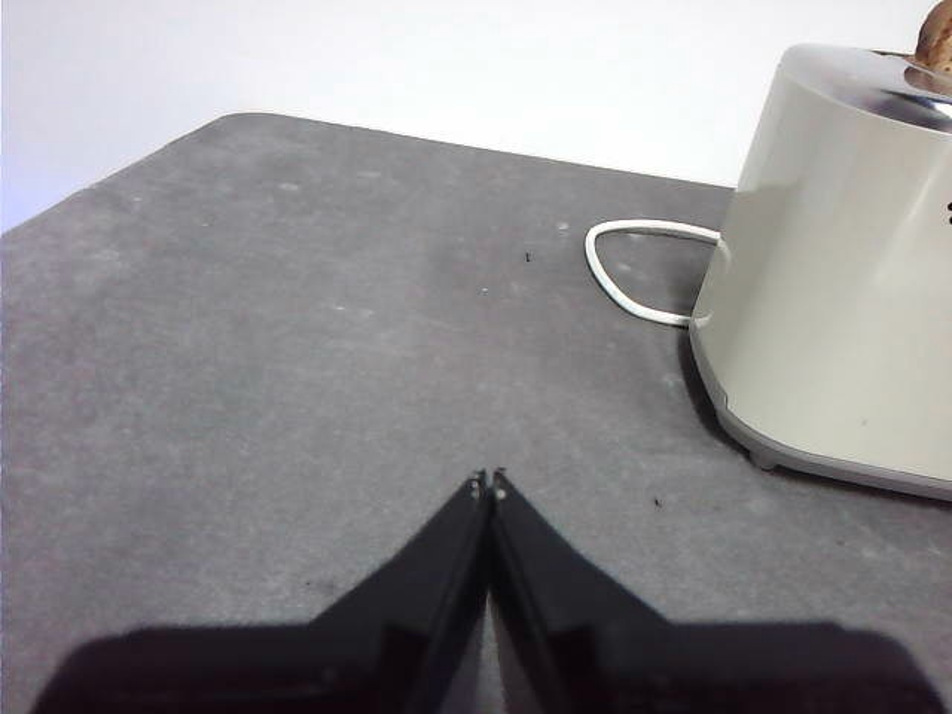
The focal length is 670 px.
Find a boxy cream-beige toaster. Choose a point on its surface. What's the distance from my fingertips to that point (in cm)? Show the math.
Where the fingertips would meet: pixel (486, 494), depth: about 13.3 cm
Boxy cream-beige toaster: pixel (833, 268), depth: about 27.9 cm
Ahead = object depth - fingertip depth = 27.9 - 13.3 = 14.6 cm
Right of the fingertips: about 14.3 cm
Down from the fingertips: about -6.4 cm
Straight-line distance = sqrt(ahead^2 + right^2 + down^2) = sqrt(14.6^2 + 14.3^2 + (-6.4)^2) = 21.4 cm
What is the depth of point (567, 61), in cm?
69.9
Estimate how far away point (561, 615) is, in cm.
8.0
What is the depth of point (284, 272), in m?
0.443
